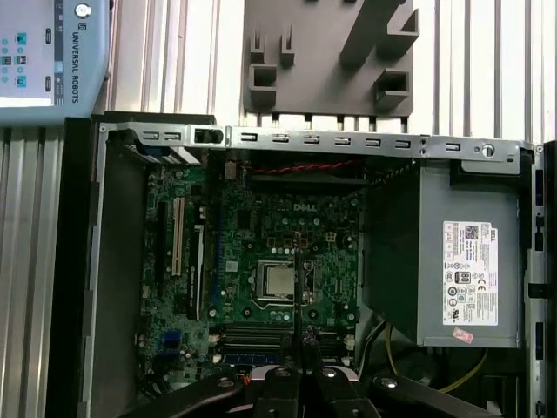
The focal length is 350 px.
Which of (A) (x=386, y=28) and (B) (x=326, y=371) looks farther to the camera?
(A) (x=386, y=28)

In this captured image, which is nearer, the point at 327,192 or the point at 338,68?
the point at 327,192

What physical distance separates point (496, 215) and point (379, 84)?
21.4 cm

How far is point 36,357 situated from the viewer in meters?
0.393

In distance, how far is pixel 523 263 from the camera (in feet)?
0.838

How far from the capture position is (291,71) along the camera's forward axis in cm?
41.4

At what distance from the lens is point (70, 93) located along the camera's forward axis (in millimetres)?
374

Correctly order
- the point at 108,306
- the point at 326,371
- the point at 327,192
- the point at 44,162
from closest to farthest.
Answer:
the point at 326,371 → the point at 108,306 → the point at 327,192 → the point at 44,162

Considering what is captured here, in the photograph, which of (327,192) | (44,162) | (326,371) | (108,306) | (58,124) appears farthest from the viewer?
(44,162)

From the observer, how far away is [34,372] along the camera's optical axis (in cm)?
39.1

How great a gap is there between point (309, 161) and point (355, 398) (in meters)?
0.183

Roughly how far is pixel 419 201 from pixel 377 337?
20.4 centimetres

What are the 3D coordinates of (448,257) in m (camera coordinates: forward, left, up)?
(0.258, -0.129, -0.033)

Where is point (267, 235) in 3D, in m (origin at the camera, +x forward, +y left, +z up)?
(0.395, 0.011, -0.025)

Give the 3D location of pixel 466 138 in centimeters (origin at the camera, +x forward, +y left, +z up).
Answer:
(24.9, -13.7, 5.5)

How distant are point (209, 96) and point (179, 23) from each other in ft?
0.325

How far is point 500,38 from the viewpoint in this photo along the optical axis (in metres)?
0.432

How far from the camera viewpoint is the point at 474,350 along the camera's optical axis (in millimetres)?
340

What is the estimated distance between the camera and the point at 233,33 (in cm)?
42.0

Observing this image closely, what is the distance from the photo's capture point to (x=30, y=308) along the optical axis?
1.304 feet

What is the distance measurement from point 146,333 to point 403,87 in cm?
39.8

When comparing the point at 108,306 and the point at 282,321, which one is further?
the point at 282,321

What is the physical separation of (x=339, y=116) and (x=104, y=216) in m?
0.290
